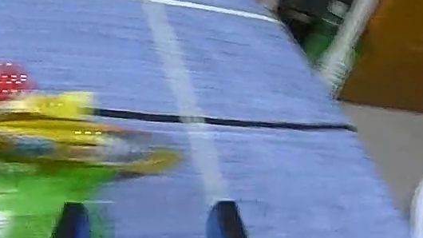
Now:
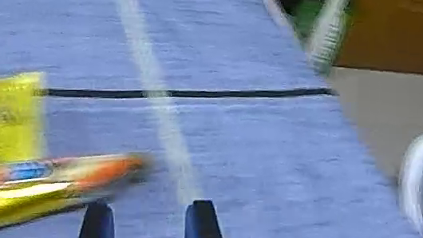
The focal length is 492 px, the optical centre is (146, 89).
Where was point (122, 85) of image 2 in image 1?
[159, 109]
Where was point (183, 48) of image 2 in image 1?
[216, 77]
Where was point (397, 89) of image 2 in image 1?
[399, 128]
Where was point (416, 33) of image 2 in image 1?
[421, 73]
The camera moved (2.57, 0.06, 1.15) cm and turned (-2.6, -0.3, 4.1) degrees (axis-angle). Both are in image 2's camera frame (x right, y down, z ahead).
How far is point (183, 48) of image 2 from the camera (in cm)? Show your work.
Same point in image 1: (216, 77)
Lens distortion: small
Corrected for the turn = (216, 77) rotated by (2.6, 0.3, -4.1) degrees = (217, 50)
Disparity in x = 217 − 183 = 34 px
Pixels from centre = 217 − 146 = 71 px
Depth = (focal length × move right − pixels from centre × move ahead) ÷ disparity = (492 × 2.57 − 71 × 1.15) ÷ 34 = (1264.44 − 81.65) ÷ 34 = 1182.79 ÷ 34 = 34.8 cm
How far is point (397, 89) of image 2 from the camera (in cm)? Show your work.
Same point in image 1: (399, 128)
Lens distortion: too large to triangulate
Estimated depth ≈ 120.6 cm
